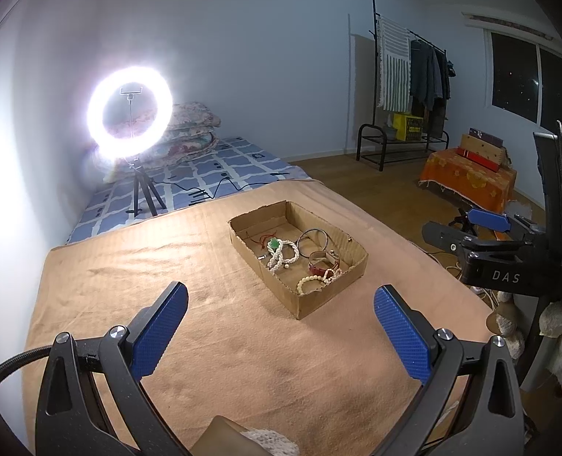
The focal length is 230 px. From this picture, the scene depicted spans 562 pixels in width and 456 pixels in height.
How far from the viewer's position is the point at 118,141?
47.7 centimetres

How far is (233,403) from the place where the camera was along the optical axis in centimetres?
22.9

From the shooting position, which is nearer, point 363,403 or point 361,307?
point 363,403

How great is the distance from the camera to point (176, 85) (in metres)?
1.246

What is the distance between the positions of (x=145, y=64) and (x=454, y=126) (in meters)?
3.428

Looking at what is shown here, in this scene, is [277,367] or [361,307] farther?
[361,307]

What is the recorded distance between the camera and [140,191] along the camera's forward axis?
827 millimetres

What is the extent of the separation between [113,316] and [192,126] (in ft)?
3.325

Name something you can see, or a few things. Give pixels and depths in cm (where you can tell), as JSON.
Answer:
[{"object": "orange-covered bench", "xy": [468, 173], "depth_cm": 113.7}, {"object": "tan blanket", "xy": [212, 356], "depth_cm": 28.9}, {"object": "brown-strapped watch", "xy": [324, 265]}, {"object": "shallow cardboard box", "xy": [355, 261]}, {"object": "metal bangle", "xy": [315, 239]}, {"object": "blue checked bed", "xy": [205, 169], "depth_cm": 100.8}]

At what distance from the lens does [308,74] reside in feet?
5.375

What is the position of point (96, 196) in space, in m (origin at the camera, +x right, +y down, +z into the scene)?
(-0.925, -0.151, 0.845)

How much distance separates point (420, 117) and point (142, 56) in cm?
262.0

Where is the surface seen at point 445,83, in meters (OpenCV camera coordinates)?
(1.755, -1.511, 1.541)

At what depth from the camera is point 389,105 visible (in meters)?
1.669

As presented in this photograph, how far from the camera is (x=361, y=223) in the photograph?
57.3 centimetres

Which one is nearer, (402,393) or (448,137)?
(402,393)

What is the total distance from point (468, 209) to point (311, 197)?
138.5 centimetres

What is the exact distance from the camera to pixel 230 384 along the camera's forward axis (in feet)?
0.834
